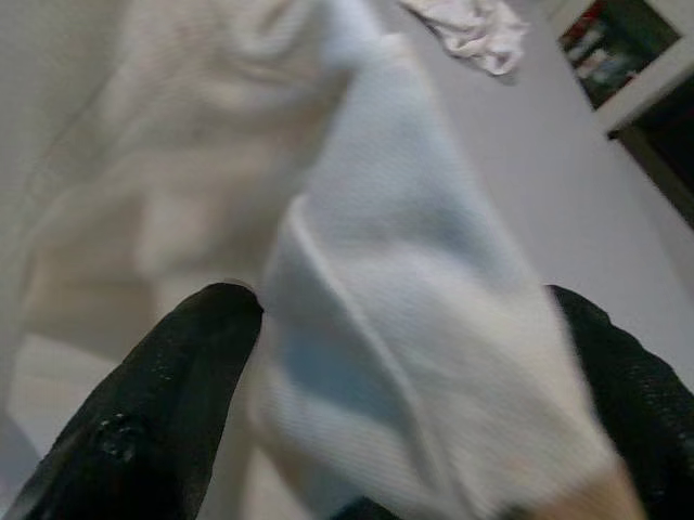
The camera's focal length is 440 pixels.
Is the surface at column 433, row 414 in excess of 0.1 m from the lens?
No.
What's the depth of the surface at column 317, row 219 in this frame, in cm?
About 7.5 cm.
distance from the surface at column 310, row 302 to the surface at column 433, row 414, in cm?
About 2.8 cm.
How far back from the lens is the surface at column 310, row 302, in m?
About 0.079 m.
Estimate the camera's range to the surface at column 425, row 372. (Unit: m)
About 0.066 m.
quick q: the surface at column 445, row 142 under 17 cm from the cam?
Yes.
